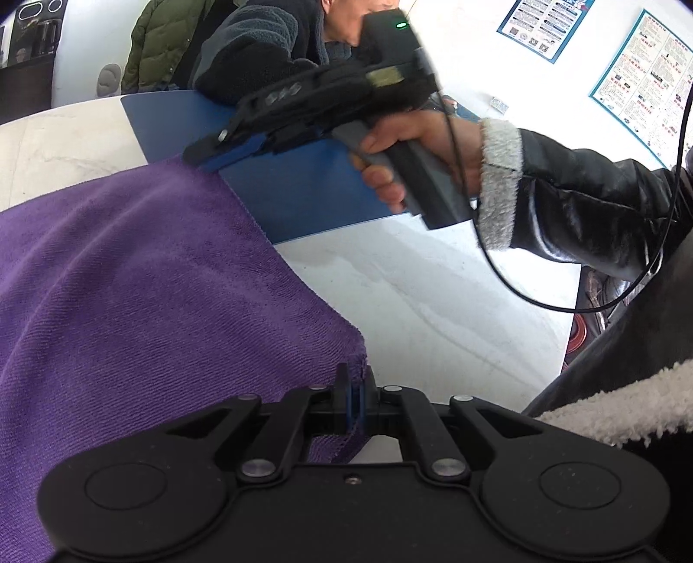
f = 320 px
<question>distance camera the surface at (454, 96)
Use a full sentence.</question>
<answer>The distance between the lens and the surface at (454, 96) is 102.8 inches.</answer>
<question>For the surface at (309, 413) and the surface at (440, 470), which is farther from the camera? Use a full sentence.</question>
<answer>Of the surface at (309, 413) and the surface at (440, 470), the more distant from the viewpoint is the surface at (309, 413).</answer>
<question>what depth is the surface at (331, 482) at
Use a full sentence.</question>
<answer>The surface at (331, 482) is at a depth of 2.3 inches.</answer>
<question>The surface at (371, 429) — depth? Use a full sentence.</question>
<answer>Looking through the camera, the surface at (371, 429) is about 4.2 inches away.</answer>
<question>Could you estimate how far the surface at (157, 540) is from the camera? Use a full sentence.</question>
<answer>The camera is separated from the surface at (157, 540) by 1.4 inches.</answer>
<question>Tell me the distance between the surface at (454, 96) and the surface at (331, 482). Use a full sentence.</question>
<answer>The distance from the surface at (454, 96) to the surface at (331, 482) is 134.2 inches.</answer>
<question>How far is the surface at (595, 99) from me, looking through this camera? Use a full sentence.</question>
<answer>The surface at (595, 99) lies at roughly 73.6 inches from the camera.</answer>
